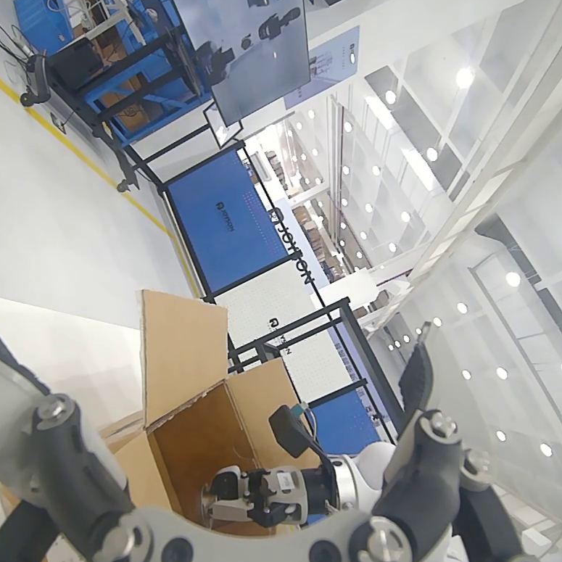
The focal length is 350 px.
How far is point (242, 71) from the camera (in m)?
2.431
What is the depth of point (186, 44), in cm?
226.3
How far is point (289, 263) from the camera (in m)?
3.451
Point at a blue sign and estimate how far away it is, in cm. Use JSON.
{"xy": [229, 229], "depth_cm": 362.7}
